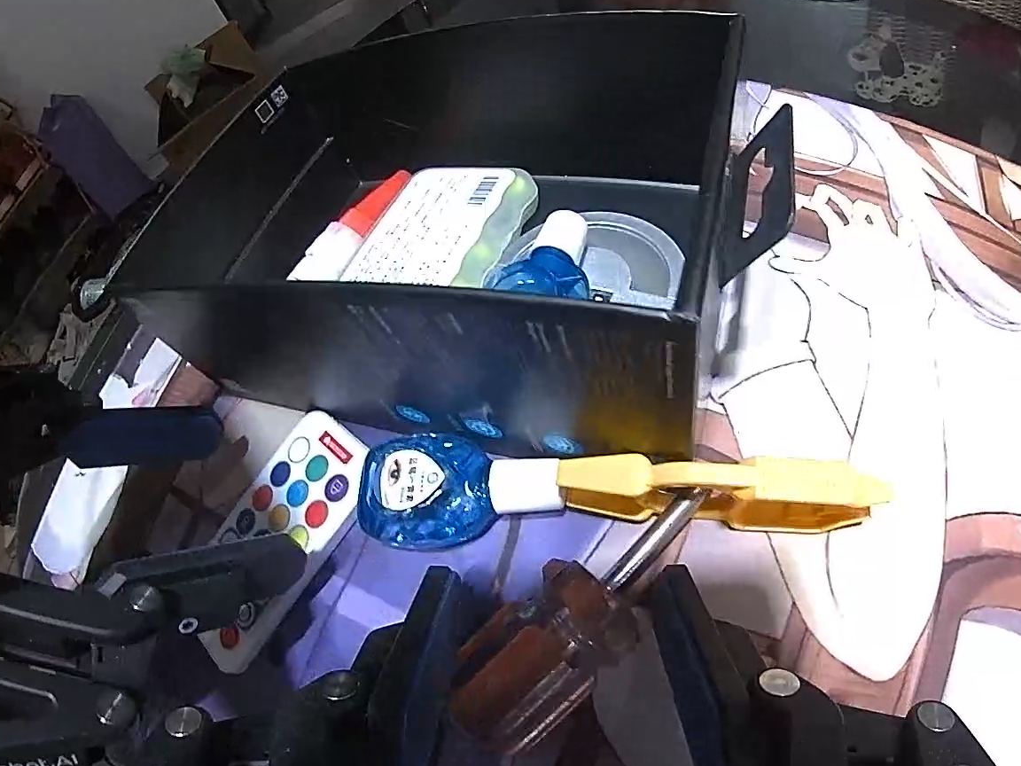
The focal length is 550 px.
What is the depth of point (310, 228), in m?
0.202
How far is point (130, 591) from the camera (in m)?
0.086
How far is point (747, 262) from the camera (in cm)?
10.4
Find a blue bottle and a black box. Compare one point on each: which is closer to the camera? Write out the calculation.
Blue bottle: pixel (431, 492), depth ≈ 13.3 cm
Black box: pixel (612, 108), depth ≈ 15.6 cm
Compare the depths: 13.3 < 15.6
Closer: blue bottle
